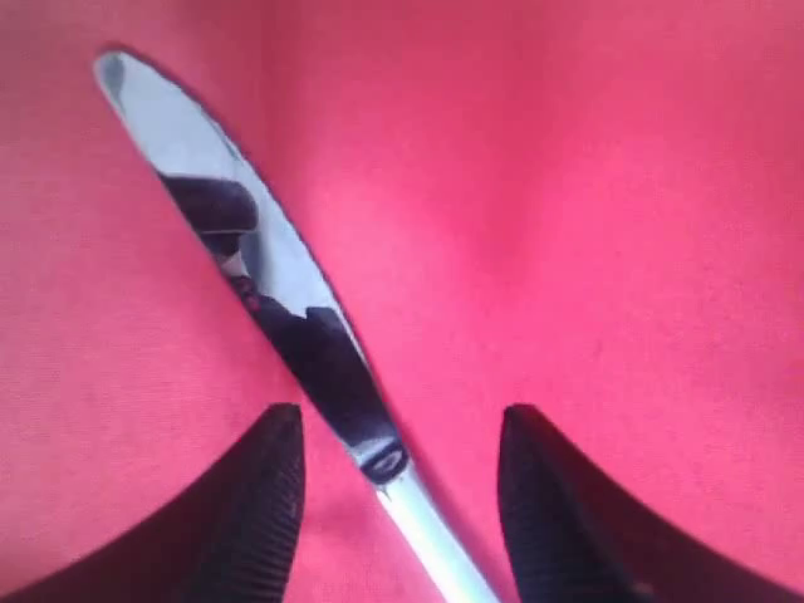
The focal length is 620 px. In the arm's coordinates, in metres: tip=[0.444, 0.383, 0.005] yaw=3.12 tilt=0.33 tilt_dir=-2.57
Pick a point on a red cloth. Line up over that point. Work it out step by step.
Red cloth: pixel (543, 195)
Going straight down, the gripper lands at: (386, 418)
Error right in the image ≈ 0.035 m
Error up in the image ≈ 0.049 m
Image right, in the arm's axes = (cos(yaw), sin(yaw)) = (cos(3.12), sin(3.12)) = (-1.000, 0.022)
Image up, in the arm's axes = (-sin(yaw), cos(yaw)) = (-0.022, -1.000)
Move = error right · image right + error up · image up = 0.035 · (-1.000, 0.022) + 0.049 · (-0.022, -1.000) = (-0.036, -0.048) m
New position = tip + move = (0.444, 0.383) + (-0.036, -0.048) = (0.408, 0.335) m
Distance to move = √((-0.036)² + (-0.048)²) = 0.060 m
Already lined up (within 0.02 m)? 0.060 ≥ 0.02, so no
